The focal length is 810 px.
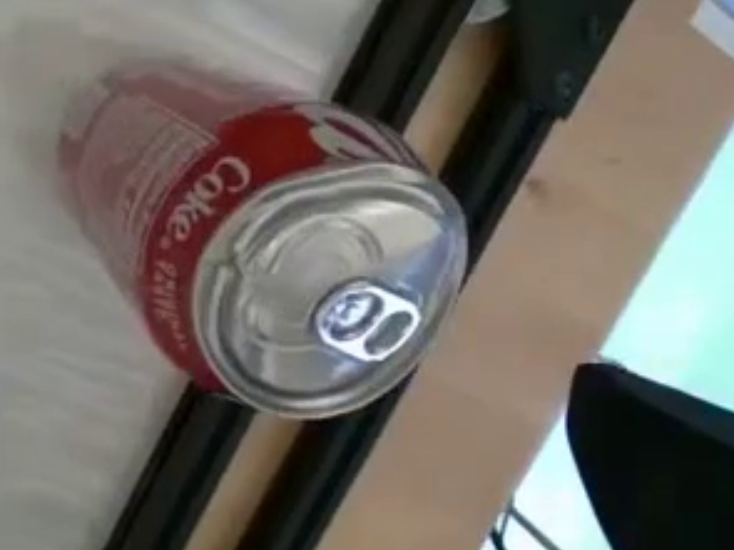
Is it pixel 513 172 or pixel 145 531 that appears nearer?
pixel 145 531

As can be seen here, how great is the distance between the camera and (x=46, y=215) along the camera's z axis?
0.242 metres

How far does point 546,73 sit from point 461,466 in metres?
0.165

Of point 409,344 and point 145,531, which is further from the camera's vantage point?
point 145,531

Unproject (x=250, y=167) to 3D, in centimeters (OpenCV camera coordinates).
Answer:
(-2.1, -1.9, 14.6)

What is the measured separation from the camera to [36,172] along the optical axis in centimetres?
23.6

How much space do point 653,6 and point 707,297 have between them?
1.525 meters

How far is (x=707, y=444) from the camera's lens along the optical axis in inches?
3.64

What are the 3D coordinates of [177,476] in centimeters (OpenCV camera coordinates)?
(-6.9, 7.3, 28.8)

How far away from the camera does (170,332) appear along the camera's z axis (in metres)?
0.153

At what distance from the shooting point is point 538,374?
1.206 feet

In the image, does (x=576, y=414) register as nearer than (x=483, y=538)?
Yes

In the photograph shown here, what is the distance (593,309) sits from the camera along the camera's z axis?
1.215 feet

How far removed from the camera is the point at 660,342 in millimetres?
1726

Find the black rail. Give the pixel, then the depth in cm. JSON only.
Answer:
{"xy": [314, 491], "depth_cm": 31.8}

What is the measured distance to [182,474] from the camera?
28.9 cm

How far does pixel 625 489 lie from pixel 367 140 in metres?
0.078

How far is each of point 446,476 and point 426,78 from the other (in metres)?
0.172
